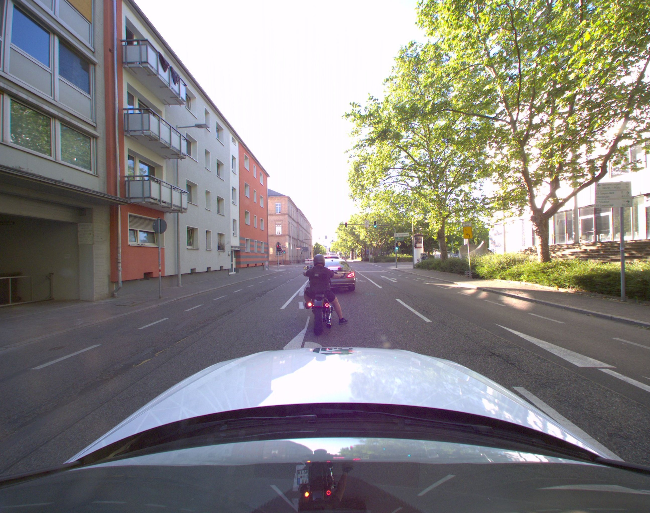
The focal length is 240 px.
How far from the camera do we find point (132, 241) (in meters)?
10.8

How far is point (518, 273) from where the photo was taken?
11633 mm

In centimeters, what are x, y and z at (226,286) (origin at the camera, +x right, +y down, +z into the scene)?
(-596, 181, 1401)

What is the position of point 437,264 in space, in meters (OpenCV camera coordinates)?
(9.18, 0.80, 20.64)

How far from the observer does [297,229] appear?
60.8 metres

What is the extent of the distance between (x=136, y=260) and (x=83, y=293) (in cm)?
208

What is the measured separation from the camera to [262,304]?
8214 millimetres

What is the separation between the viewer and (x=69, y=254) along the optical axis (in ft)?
29.7

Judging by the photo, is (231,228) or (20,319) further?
(231,228)

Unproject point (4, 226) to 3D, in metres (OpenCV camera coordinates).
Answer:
(-12.16, -1.05, 9.10)

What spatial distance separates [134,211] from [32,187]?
367 centimetres

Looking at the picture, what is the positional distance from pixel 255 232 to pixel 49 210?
62.3 ft

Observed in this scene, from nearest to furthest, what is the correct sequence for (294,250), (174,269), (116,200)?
(116,200) < (174,269) < (294,250)

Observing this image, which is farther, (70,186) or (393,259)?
(393,259)

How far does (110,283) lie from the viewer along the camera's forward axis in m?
9.48

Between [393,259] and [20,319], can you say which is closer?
[20,319]

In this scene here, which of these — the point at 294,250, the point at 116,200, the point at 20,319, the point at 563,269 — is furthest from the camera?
the point at 294,250

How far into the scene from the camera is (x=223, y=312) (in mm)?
7168

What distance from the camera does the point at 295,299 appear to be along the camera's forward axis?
8768 millimetres

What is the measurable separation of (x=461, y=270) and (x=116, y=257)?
730 inches

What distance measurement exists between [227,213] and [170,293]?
34.3 feet

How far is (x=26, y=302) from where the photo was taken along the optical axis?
829 centimetres

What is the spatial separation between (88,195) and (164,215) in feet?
15.3
